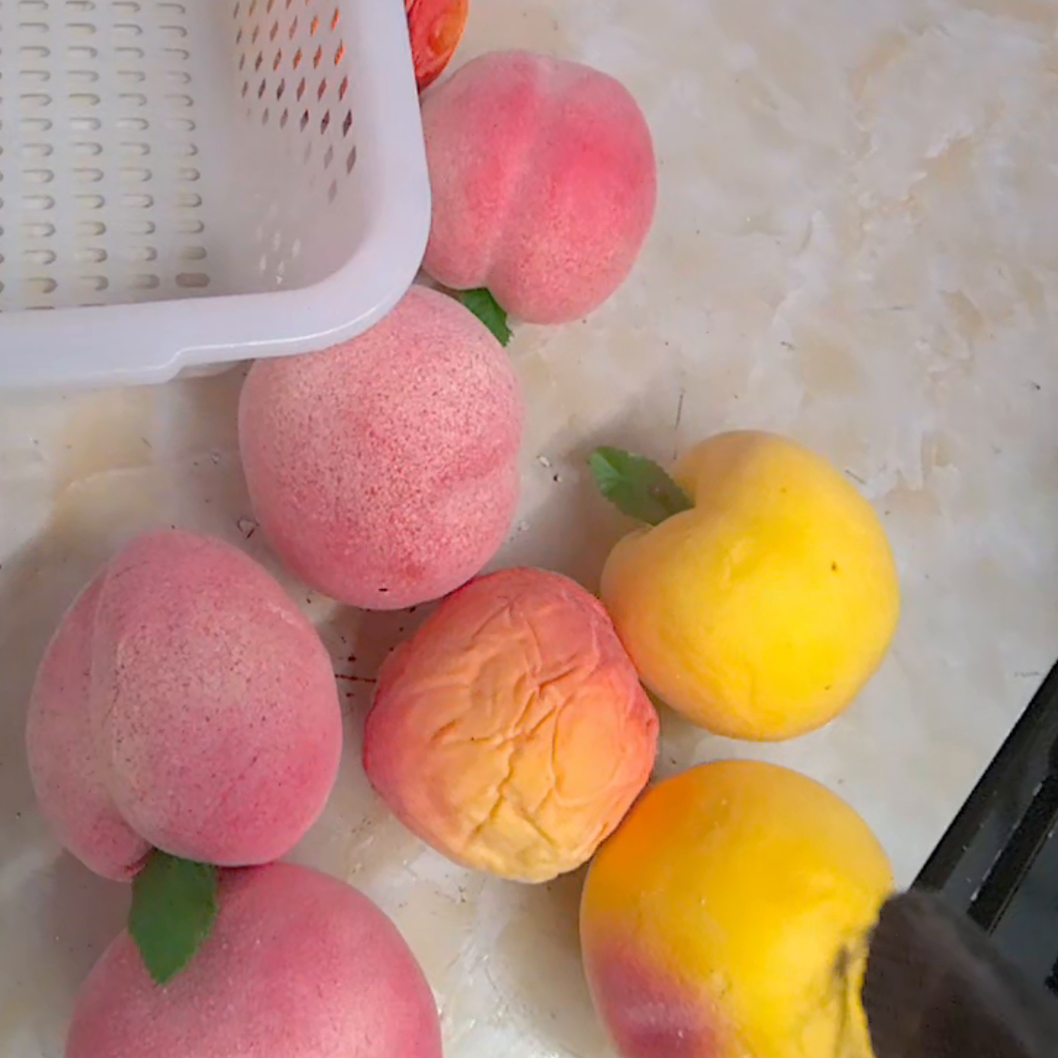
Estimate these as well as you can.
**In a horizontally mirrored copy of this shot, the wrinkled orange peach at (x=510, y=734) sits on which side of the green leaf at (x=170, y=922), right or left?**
Left.

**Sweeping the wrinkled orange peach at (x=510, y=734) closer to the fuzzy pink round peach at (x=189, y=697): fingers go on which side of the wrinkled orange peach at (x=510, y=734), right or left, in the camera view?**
Right.

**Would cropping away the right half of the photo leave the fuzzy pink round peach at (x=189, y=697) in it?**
Yes.

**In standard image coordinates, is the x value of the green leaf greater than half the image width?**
No.

